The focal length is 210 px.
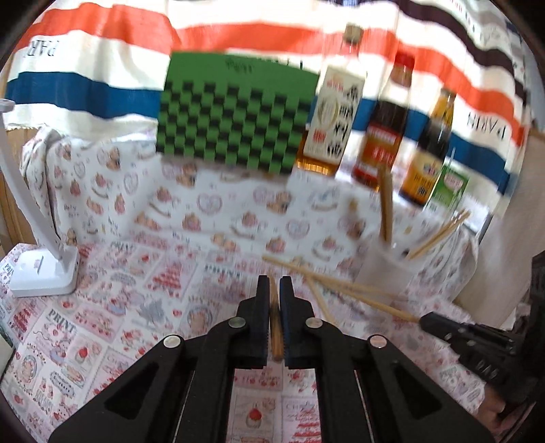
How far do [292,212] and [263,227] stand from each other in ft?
0.157

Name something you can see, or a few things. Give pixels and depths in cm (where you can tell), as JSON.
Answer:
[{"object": "striped cloth", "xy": [102, 61]}, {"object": "wooden chopstick", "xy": [276, 327]}, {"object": "green carton", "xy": [447, 187], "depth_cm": 30.5}, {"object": "green checkered box", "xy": [235, 109], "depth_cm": 19.9}, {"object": "white cup holder", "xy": [385, 266], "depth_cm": 25.3}]

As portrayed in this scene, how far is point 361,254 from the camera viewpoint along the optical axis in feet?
1.102

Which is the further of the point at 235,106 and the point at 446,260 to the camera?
the point at 446,260

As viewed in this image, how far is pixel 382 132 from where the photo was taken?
10.36 inches

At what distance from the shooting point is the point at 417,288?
0.351 metres

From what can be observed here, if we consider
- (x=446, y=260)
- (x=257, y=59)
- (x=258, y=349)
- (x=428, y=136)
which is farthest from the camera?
(x=446, y=260)

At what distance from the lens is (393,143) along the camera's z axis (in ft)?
0.868

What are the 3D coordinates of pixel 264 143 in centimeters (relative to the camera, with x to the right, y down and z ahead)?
(-0.8, -9.4, 22.3)

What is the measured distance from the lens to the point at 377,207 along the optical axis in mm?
292

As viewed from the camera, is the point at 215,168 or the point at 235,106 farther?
the point at 215,168

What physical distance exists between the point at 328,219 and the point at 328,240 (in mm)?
37

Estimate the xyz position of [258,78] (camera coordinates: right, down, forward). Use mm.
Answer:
(-13, -158, 181)

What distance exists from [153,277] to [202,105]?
8.56 inches

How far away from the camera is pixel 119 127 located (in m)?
0.245

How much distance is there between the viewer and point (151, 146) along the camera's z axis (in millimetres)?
237

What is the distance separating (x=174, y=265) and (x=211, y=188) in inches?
4.65

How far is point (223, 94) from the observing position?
0.619ft
